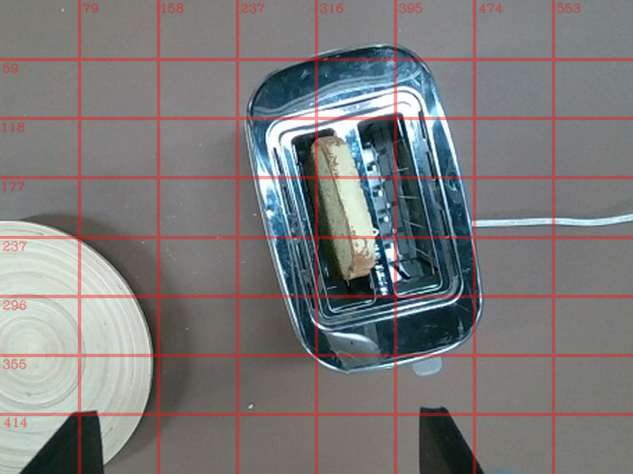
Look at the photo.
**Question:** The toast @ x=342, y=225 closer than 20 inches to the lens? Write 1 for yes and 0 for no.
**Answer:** 1

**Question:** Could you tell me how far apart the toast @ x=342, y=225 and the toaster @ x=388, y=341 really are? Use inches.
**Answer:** approximately 4 inches

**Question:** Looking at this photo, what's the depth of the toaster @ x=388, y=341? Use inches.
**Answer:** approximately 17 inches

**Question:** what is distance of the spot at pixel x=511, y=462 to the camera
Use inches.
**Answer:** approximately 24 inches

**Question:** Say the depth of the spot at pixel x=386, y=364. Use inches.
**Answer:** approximately 17 inches

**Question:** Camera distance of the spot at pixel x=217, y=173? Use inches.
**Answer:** approximately 23 inches

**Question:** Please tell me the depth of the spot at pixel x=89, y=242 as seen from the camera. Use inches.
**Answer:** approximately 24 inches

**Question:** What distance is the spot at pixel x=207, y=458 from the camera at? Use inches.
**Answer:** approximately 25 inches

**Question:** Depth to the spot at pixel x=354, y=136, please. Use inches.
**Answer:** approximately 16 inches

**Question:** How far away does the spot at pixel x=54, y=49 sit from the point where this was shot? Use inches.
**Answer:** approximately 23 inches

